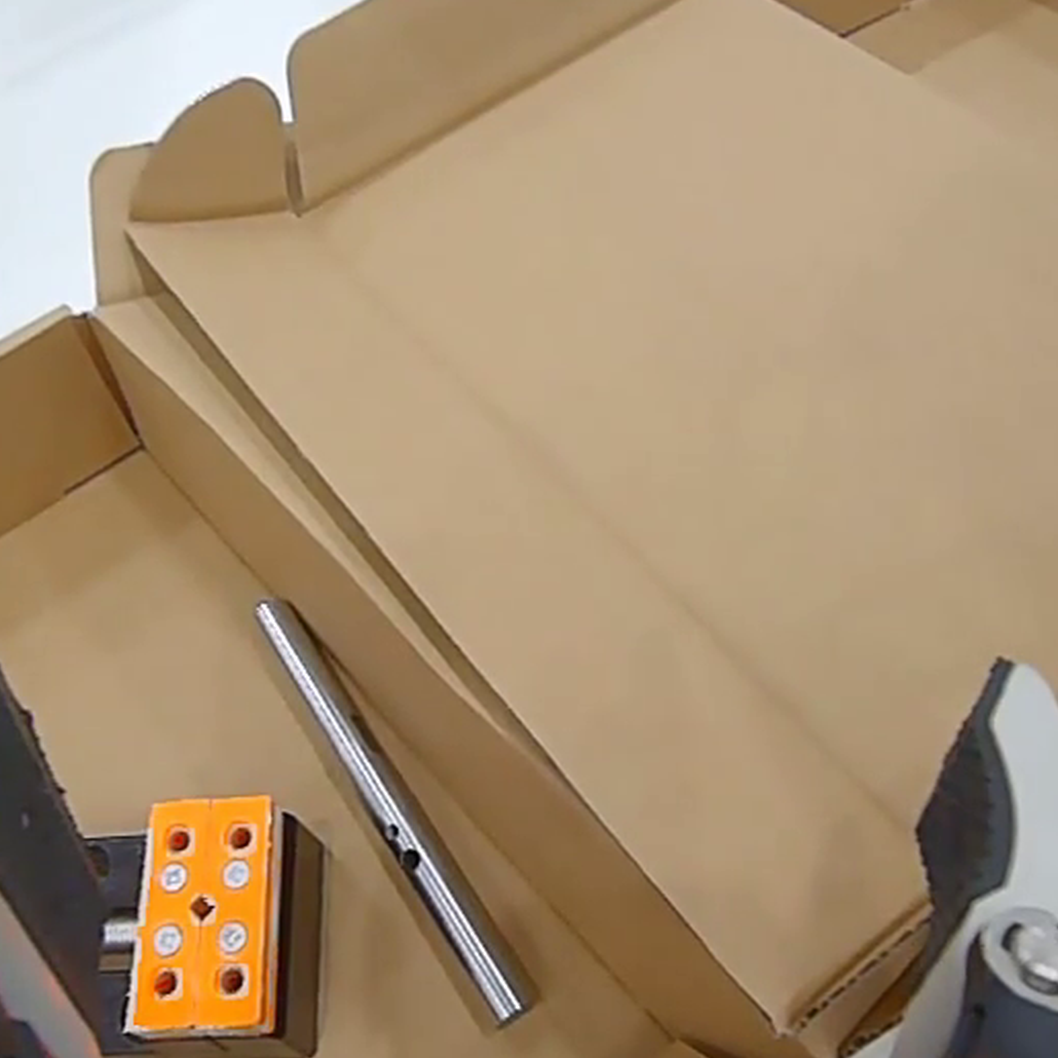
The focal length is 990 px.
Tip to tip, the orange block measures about 2 inches.
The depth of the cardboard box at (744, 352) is 12 inches.
